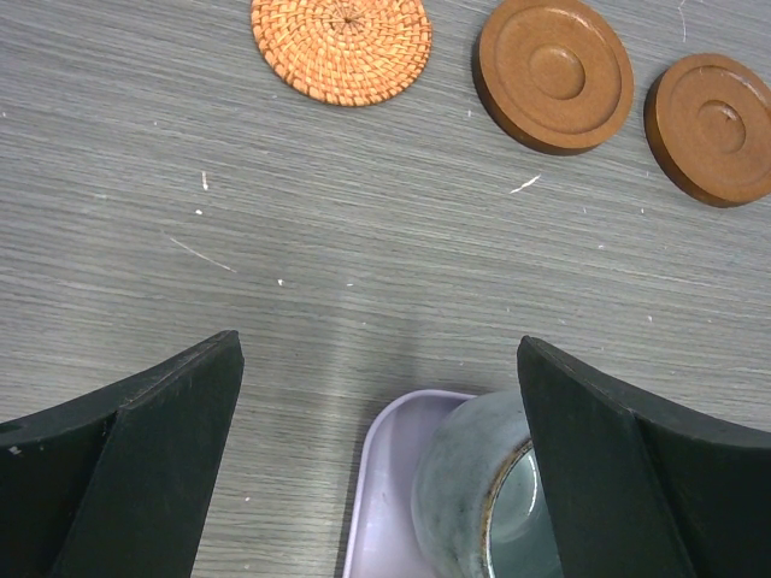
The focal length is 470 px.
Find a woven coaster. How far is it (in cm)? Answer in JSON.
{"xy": [349, 53], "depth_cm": 27.4}
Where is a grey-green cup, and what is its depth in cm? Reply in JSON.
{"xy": [480, 514], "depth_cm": 16.1}
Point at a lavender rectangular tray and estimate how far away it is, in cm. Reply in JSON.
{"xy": [383, 550], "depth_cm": 23.0}
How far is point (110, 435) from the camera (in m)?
0.078
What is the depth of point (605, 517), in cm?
9.1
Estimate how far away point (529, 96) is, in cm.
29.0
